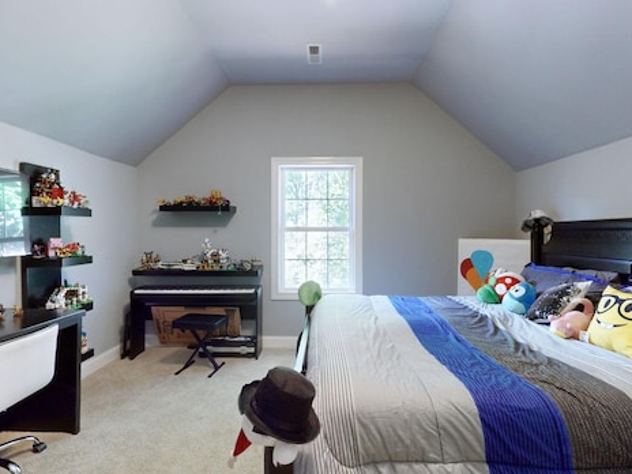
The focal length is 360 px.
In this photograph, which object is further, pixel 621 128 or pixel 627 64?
pixel 621 128

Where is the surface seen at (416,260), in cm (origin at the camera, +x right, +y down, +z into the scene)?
(109, 26, 392)

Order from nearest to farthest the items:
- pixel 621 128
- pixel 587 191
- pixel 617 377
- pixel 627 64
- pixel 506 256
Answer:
pixel 617 377
pixel 627 64
pixel 621 128
pixel 587 191
pixel 506 256

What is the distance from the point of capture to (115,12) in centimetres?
220

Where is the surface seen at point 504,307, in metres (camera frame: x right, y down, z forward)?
(1.31, 0.49, 2.49)

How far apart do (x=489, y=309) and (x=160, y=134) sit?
3463 mm

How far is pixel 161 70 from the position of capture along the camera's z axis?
114 inches

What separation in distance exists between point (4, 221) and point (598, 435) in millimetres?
3115

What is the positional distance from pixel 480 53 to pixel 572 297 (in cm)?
186

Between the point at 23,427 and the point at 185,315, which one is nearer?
the point at 23,427

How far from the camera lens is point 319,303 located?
103 inches

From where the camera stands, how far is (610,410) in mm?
1133

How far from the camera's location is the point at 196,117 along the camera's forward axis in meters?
3.95

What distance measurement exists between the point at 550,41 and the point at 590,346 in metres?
1.79

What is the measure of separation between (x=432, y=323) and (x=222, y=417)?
60.2 inches

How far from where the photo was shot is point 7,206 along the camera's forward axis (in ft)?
7.51

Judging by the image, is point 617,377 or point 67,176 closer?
point 617,377

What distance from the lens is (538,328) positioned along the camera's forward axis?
6.50 ft

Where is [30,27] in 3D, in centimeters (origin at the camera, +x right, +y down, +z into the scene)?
(-152, -112, 193)

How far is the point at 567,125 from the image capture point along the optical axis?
2710 mm

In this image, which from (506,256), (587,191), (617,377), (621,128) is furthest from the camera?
(506,256)

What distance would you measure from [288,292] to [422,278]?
1486 millimetres

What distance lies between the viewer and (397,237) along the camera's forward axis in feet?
12.9
